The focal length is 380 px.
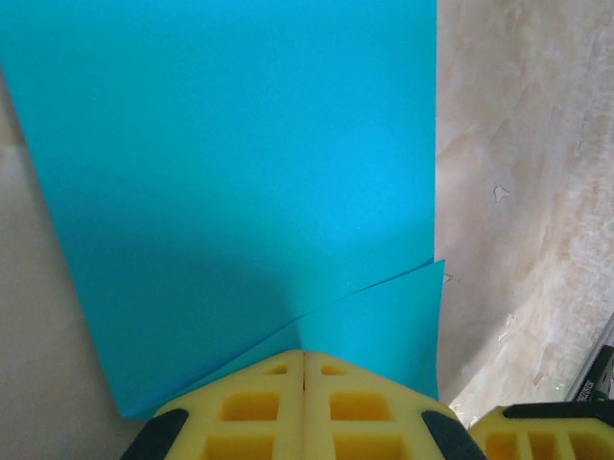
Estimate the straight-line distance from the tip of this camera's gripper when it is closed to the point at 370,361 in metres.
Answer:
0.031

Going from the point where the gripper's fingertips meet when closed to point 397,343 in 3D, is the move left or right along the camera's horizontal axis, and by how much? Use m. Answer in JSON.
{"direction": "right", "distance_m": 0.031}

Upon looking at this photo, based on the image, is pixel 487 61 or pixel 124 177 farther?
pixel 487 61

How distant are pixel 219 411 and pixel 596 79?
0.936 feet

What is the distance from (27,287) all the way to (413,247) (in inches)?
4.06

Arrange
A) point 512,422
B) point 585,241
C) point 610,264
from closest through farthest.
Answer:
point 512,422 < point 585,241 < point 610,264

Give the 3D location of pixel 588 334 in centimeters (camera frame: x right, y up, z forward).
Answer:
(26.5, -9.4, 34.3)

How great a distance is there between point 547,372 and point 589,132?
6.52 inches

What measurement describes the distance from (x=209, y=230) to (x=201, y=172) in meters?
0.011

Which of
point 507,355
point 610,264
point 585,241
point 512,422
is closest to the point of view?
point 512,422

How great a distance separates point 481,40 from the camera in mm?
131

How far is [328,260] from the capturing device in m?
0.097

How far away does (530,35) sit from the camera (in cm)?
15.7

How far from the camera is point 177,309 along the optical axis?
0.071m

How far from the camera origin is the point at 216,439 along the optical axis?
0.059 m

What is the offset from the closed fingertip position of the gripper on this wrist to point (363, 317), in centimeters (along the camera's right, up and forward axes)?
(1.7, 1.0, 1.7)

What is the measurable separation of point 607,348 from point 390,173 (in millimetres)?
459

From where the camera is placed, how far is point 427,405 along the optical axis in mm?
66

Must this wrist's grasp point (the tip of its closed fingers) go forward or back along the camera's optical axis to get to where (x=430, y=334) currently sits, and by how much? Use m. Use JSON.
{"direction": "forward", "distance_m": 0.045}

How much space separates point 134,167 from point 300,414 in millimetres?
50

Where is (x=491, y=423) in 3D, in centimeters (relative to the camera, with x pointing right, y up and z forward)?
(6.5, -6.5, 12.7)

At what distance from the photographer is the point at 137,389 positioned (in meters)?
0.068

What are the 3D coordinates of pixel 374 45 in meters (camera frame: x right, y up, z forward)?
(0.019, 0.048, 0.095)

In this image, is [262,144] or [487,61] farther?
[487,61]

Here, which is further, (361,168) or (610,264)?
(610,264)

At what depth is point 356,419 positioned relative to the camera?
0.242 ft

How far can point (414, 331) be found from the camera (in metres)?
0.131
